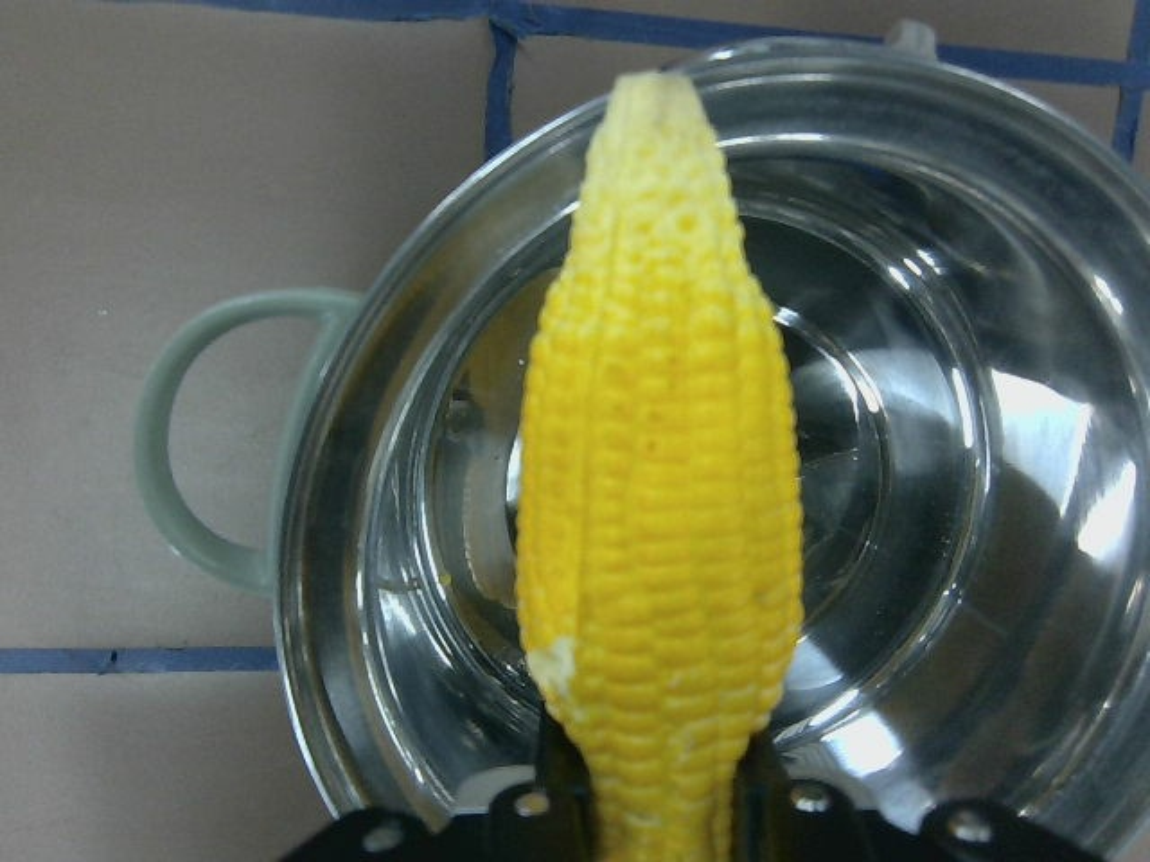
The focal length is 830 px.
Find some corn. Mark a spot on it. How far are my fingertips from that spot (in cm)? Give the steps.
Where the fingertips would meet: at (644, 732), depth: about 16.0 cm
Corn: at (660, 519), depth: about 11.9 cm
Forward = object depth - fingertip depth = 11.9 - 16.0 = -4.1 cm
Right of the fingertips: about -0.1 cm
Down from the fingertips: about -4.5 cm
Distance = sqrt(forward^2 + right^2 + down^2) = sqrt((-4.1)^2 + (-0.1)^2 + (-4.5)^2) = 6.1 cm
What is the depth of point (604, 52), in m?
0.295
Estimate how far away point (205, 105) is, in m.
0.283
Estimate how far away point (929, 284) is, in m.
0.254
